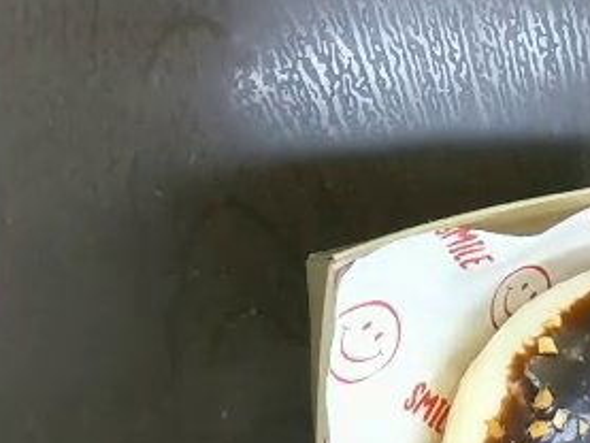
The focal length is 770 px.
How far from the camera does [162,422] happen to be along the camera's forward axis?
8.83 inches

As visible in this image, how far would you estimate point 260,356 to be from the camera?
0.729 feet

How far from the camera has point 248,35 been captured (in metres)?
0.20

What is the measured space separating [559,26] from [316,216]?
0.09 m

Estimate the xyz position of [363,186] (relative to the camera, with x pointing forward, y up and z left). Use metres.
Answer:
(0.214, 0.010, -0.019)

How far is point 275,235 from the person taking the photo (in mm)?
215

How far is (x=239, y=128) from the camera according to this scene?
207 millimetres

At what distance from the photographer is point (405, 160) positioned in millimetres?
213

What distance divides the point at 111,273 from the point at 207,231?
3.0cm

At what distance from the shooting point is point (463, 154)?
214 mm

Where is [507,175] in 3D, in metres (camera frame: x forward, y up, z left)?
(0.217, 0.014, -0.061)

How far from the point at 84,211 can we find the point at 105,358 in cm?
4.4

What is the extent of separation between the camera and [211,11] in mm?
200

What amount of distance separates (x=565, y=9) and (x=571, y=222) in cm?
8.3

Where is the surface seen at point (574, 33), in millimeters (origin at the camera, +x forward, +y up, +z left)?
(209, 56, -79)

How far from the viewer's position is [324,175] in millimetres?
212

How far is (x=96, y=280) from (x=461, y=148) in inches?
4.29

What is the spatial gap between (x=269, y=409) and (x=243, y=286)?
0.130ft
